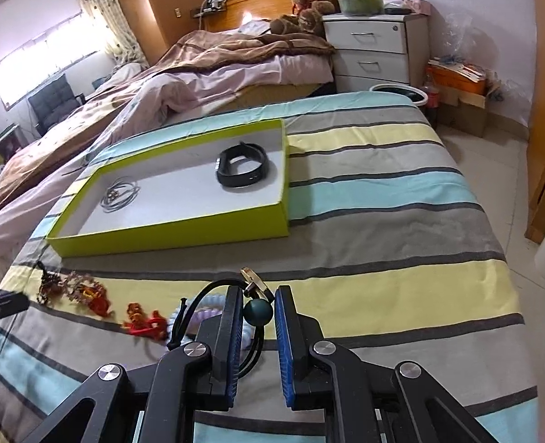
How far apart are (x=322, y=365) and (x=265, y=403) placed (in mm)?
82

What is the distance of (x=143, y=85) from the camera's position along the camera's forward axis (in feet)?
2.54

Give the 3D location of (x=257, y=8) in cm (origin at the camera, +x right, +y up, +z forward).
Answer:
(-8.1, 156.0, 160.5)

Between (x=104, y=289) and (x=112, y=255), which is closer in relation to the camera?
(x=104, y=289)

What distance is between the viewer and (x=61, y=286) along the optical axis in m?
0.23

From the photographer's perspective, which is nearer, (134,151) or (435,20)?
(134,151)

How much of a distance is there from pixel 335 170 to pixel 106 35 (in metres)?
3.06

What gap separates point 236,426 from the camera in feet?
0.40

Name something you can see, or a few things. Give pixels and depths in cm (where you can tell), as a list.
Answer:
- small gold-coloured clasp [252, 278]
- round dark-green bead [259, 311]: 12.0 cm
- black cord bracelet [252, 354]

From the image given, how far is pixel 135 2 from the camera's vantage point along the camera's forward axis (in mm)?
1726

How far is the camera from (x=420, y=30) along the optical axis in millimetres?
938

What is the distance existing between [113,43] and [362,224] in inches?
122.16

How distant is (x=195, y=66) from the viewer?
3.063 feet

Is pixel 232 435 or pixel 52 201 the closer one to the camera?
pixel 232 435

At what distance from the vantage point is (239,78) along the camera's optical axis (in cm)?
95.0

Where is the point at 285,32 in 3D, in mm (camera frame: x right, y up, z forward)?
(80, 956, 1183)

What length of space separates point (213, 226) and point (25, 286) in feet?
0.91

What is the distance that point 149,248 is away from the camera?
0.24 metres
